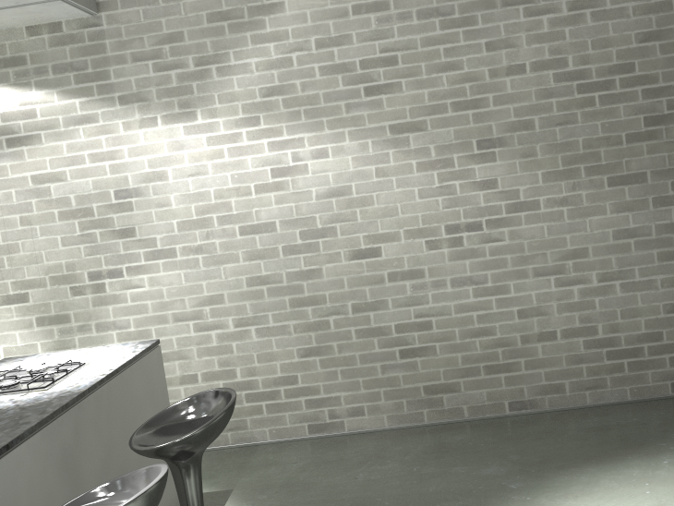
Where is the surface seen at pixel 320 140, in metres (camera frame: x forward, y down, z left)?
(5.37, -0.74, 0.11)

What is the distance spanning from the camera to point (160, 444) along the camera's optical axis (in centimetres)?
309

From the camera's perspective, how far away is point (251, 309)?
5531mm

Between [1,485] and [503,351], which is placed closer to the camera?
[1,485]

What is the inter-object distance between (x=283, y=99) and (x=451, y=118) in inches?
43.2

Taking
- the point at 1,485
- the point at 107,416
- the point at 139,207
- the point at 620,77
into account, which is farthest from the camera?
the point at 139,207

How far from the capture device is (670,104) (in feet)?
16.9

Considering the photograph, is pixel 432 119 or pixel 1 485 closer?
pixel 1 485

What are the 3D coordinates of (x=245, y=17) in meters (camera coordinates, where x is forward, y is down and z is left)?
(5.33, -1.53, 0.60)

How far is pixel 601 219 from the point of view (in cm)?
527

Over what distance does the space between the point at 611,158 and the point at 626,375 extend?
4.69 feet

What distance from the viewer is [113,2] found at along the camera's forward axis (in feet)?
17.7

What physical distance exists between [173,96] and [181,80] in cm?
12

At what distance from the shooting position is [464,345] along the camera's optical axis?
5.43m

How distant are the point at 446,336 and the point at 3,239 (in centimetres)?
307

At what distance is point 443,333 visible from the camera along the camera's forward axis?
544 cm

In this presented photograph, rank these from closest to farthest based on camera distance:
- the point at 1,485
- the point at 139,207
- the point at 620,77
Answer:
the point at 1,485, the point at 620,77, the point at 139,207

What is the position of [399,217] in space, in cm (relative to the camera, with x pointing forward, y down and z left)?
(538, -23, -41)

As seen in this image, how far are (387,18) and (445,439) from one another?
2.72m

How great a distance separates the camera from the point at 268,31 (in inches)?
210

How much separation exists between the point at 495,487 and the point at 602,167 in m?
2.20

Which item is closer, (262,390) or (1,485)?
(1,485)

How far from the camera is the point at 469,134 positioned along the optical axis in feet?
17.3
